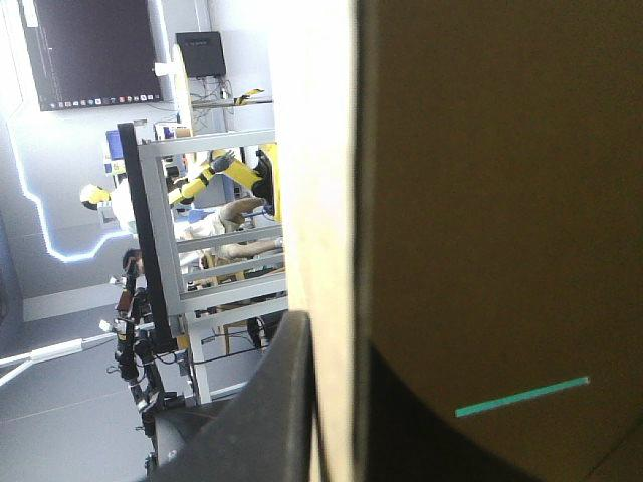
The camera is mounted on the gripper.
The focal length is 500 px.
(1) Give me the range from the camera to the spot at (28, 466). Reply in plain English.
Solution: 9.1 ft or so.
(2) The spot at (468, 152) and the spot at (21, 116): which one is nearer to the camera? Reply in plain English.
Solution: Going with the spot at (468, 152).
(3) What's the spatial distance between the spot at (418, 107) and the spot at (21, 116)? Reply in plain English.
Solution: That's roughly 13.5 ft.
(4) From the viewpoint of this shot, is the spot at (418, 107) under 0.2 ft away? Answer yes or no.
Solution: no
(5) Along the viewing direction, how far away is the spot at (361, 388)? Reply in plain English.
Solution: It's roughly 0.3 ft from the lens.
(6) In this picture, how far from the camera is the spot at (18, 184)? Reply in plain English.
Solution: Its depth is about 11.8 ft.
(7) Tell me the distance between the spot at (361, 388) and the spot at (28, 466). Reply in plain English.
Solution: Approximately 11.2 ft.
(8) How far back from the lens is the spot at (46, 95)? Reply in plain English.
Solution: That's 11.7 ft.
